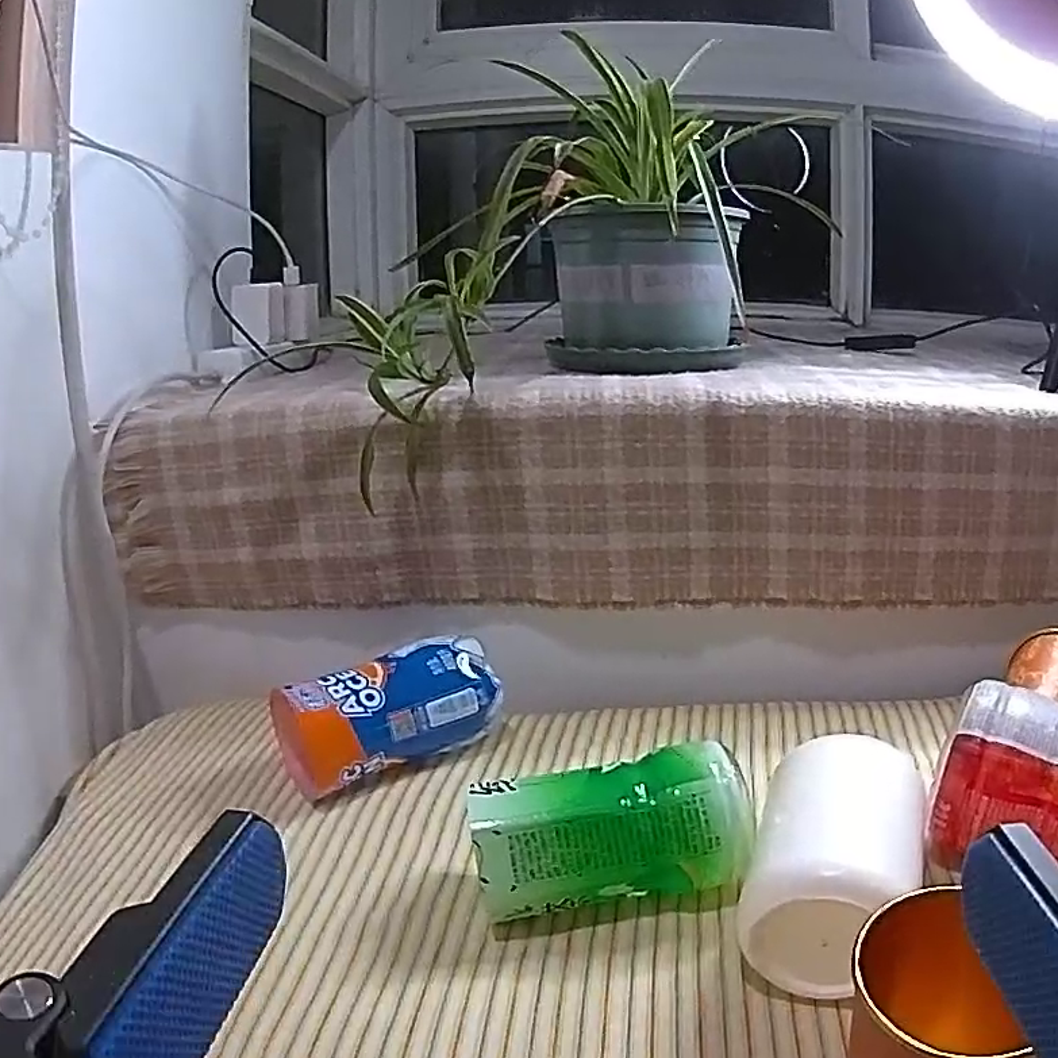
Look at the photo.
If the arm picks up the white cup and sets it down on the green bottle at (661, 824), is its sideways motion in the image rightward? no
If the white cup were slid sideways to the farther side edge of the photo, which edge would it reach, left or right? left
